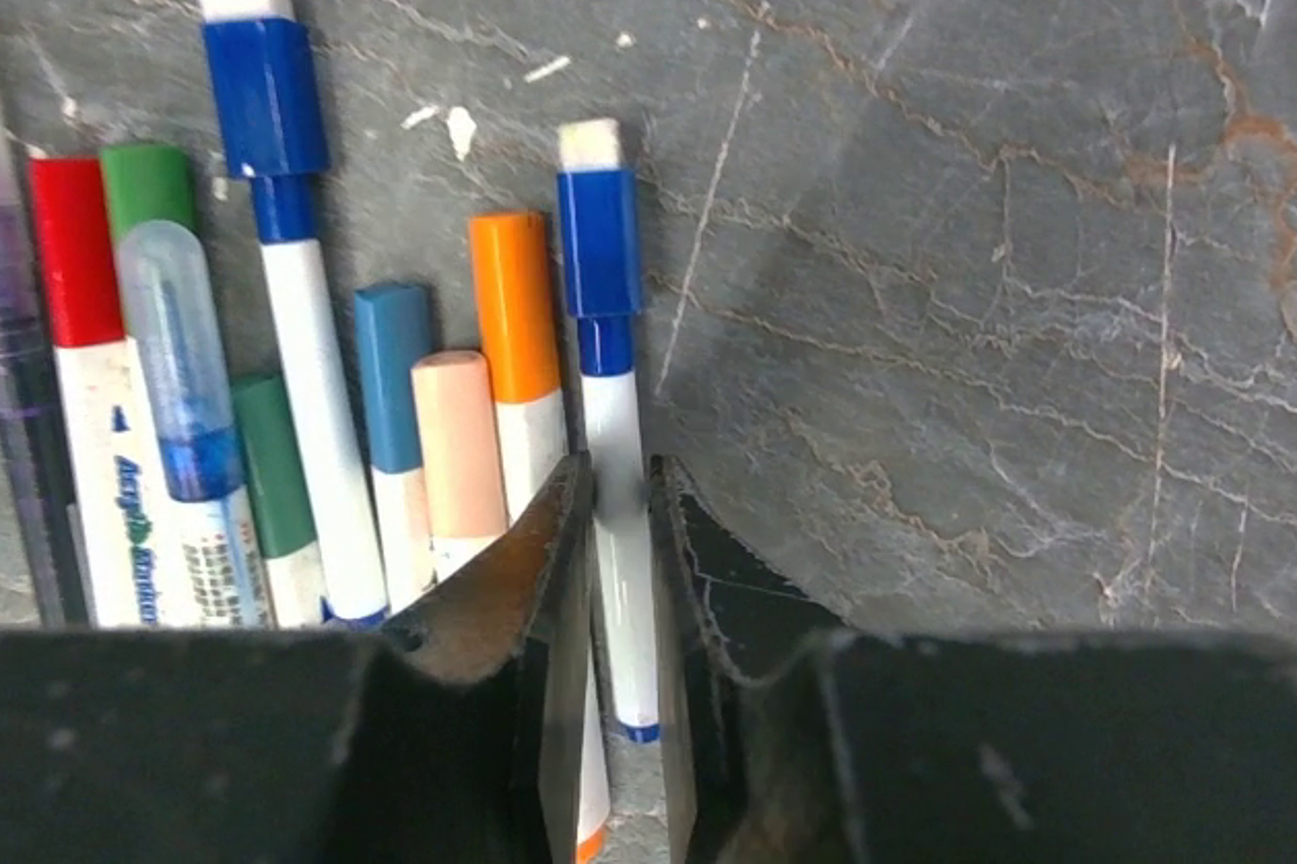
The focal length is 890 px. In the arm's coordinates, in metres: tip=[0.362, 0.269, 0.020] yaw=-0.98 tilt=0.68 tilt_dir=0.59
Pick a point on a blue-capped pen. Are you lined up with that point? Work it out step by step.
Blue-capped pen: at (607, 403)
Where the gripper would land, going straight down: (621, 471)
Gap right in the picture ~ -0.002 m
Gap up in the picture ~ 0.012 m
Picture right, in the arm's axes = (cos(yaw), sin(yaw)) = (cos(-0.98), sin(-0.98)) = (0.557, -0.830)
Picture up, in the arm's axes = (-sin(yaw), cos(yaw)) = (0.830, 0.557)
Move = gap right * picture right + gap up * picture up = -0.002 * (0.557, -0.830) + 0.012 * (0.830, 0.557) = (0.009, 0.008) m
Goal = tip + move = (0.362, 0.269) + (0.009, 0.008) = (0.371, 0.277) m
Length of the move = sqrt(0.009**2 + 0.008**2) = 0.012 m
Lined up (within 0.02 m)? 0.012 < 0.02, so yes
